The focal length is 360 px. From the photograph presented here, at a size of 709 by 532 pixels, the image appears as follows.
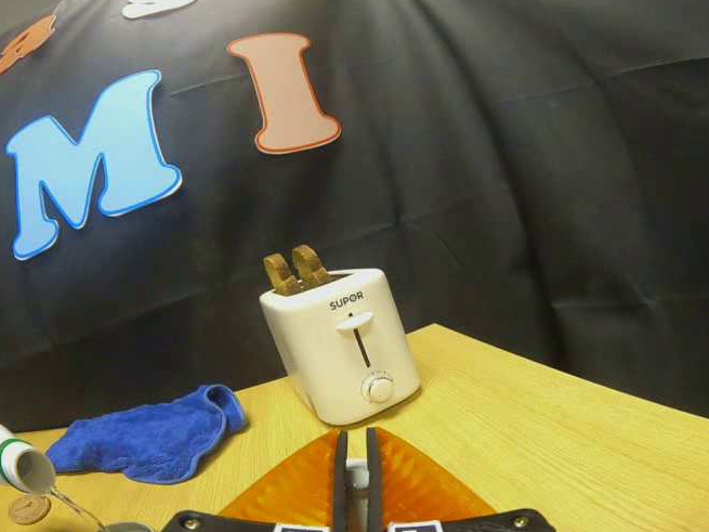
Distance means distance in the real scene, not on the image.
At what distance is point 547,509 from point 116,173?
68.5 cm

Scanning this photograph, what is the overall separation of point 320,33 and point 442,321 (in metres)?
0.74

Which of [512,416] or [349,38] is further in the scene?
[349,38]

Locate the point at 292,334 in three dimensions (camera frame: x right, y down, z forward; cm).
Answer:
(-5.8, 7.2, 31.3)

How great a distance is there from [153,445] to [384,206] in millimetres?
566

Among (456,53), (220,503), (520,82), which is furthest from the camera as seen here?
(456,53)

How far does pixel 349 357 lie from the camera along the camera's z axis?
0.31 meters

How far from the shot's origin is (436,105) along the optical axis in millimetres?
549

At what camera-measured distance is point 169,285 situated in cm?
48.8

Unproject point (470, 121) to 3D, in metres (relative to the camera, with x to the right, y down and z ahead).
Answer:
(0.191, -0.271, 0.504)

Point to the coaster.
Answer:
(28, 509)

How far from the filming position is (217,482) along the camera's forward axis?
9.78 inches

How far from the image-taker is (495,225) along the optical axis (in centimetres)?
51.2

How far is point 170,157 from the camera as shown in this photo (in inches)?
19.31

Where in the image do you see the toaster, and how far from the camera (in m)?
(342,345), 0.309 m

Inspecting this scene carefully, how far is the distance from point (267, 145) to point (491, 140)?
373mm

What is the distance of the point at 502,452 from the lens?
0.20 meters

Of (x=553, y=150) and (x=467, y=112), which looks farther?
(x=467, y=112)

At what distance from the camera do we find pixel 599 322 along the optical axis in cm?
38.1
